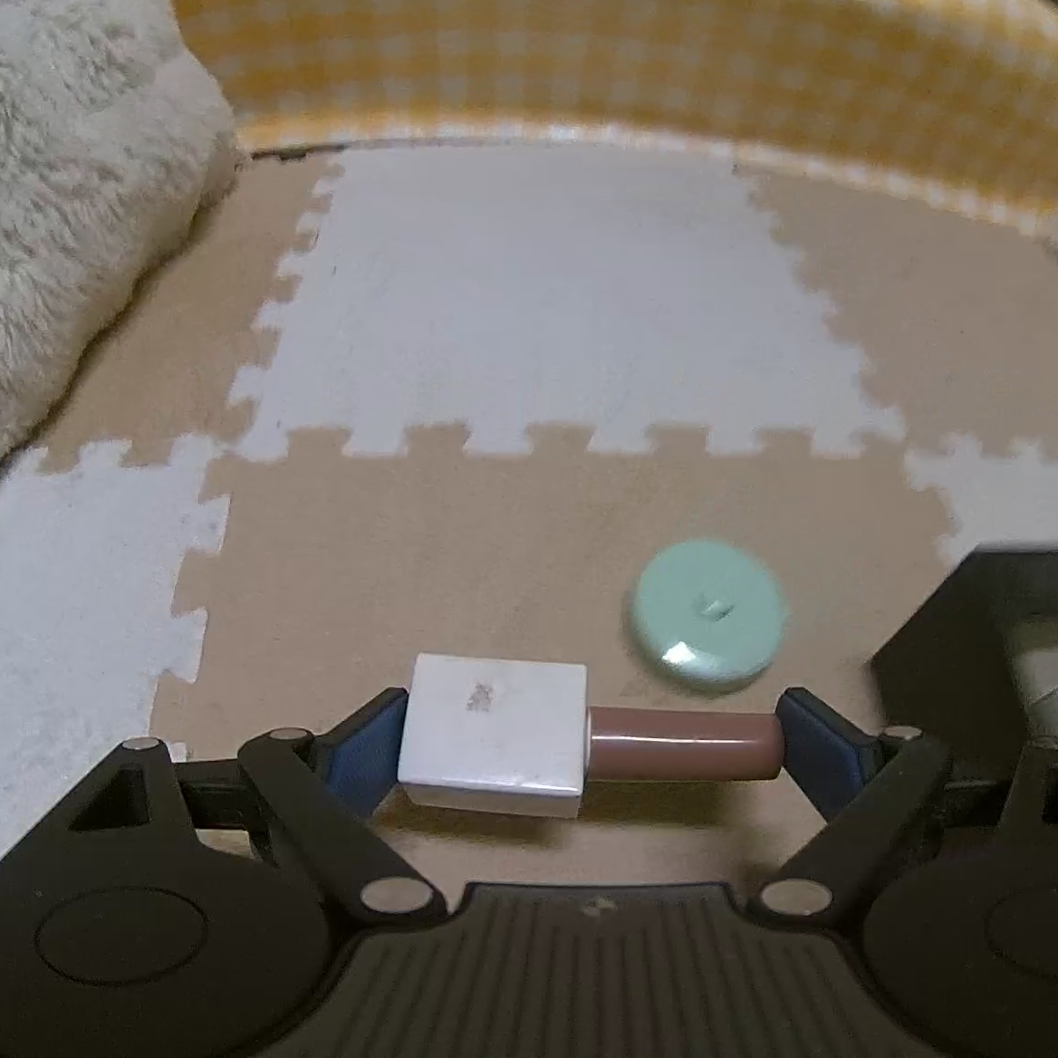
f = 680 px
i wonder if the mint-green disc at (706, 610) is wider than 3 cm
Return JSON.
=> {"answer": true}
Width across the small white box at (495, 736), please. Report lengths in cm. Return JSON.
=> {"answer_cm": 3.7}
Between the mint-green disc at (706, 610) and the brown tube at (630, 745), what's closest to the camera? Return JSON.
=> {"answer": "brown tube"}
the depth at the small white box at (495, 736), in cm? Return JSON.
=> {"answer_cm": 13.2}
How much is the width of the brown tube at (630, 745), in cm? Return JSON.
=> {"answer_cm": 1.5}
